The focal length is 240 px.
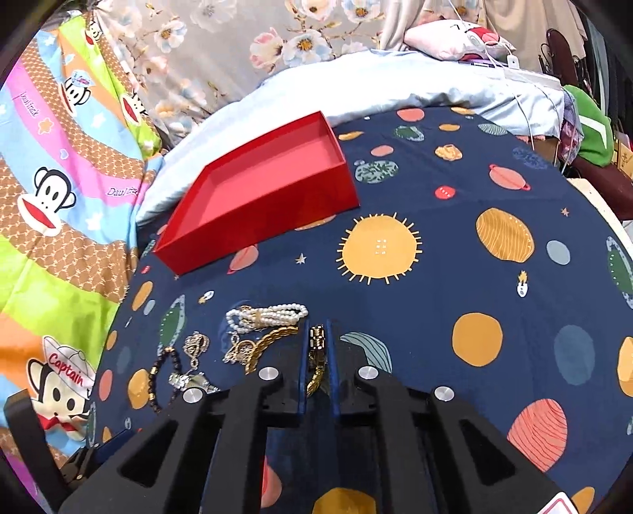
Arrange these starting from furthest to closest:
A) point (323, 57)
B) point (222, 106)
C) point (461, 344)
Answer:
point (222, 106) > point (323, 57) > point (461, 344)

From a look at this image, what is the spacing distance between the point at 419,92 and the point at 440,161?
0.226 metres

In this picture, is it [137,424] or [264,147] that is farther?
[264,147]

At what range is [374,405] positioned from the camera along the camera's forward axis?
66mm

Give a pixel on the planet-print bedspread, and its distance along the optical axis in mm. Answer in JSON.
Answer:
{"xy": [454, 276], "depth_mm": 152}

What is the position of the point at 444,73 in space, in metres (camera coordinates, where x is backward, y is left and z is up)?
(-0.418, -0.325, 0.496)

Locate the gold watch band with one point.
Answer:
(317, 339)

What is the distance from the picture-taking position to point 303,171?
0.324 meters

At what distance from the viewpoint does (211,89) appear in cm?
86.3

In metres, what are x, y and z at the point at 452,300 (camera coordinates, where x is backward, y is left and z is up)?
(-0.143, -0.089, -0.022)

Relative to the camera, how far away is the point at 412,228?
191 mm

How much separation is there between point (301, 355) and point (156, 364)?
205 mm

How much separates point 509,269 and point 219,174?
462 mm

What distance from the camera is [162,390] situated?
18.0 cm

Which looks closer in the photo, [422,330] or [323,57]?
[422,330]

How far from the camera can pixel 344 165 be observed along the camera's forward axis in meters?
0.196

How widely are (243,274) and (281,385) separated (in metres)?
0.175

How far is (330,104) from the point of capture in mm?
425

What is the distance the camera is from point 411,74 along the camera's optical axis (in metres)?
0.460

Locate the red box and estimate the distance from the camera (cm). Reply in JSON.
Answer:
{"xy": [260, 206], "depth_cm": 21.9}
